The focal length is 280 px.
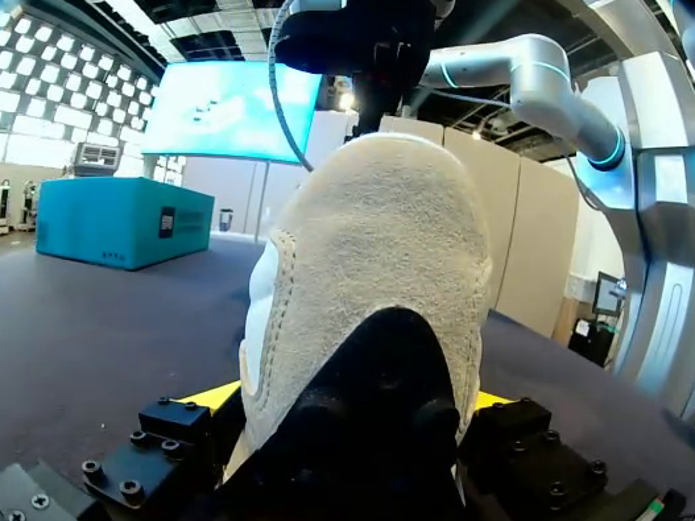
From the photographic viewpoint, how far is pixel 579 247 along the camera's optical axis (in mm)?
2184

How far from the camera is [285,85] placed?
4.545 feet

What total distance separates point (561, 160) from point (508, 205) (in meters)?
2.07

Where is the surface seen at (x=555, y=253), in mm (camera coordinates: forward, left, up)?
(2188, -2044, 105)

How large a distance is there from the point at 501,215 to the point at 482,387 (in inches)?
94.24

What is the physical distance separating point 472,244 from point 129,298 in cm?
31.2

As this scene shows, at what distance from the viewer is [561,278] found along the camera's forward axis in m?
2.22

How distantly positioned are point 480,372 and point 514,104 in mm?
450

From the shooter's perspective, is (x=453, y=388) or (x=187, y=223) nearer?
(x=453, y=388)

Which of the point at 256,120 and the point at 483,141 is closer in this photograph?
the point at 256,120

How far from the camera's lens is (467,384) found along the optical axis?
6.9 cm

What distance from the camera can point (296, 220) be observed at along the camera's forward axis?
0.07 metres

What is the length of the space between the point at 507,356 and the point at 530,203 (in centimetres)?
250.1

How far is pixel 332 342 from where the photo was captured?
6.4cm

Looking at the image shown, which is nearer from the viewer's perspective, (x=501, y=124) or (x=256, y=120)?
(x=256, y=120)

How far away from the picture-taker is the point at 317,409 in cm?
5.6

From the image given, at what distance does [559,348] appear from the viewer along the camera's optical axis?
0.30m

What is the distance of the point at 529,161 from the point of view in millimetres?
2094

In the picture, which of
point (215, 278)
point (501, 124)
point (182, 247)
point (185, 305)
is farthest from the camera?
point (501, 124)

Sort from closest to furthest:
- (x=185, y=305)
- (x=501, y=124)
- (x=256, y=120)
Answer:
(x=185, y=305), (x=256, y=120), (x=501, y=124)

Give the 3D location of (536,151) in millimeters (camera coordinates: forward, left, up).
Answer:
(3632, -3131, 1896)

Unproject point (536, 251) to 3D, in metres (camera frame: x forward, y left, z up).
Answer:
(2.196, -1.771, 0.118)

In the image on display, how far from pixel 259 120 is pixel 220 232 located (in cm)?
84.2
